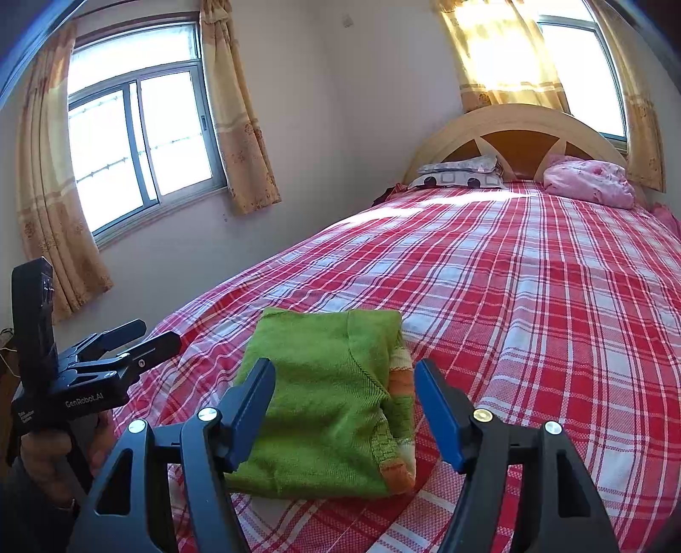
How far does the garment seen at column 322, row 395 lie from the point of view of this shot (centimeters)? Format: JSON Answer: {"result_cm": 24.6}
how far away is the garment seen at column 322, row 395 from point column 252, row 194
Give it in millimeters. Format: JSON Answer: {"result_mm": 1464}
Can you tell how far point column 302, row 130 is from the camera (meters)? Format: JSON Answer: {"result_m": 1.691}
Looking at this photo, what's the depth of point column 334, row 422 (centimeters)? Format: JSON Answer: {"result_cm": 22.0}
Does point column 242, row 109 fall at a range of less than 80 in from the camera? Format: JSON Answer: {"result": true}
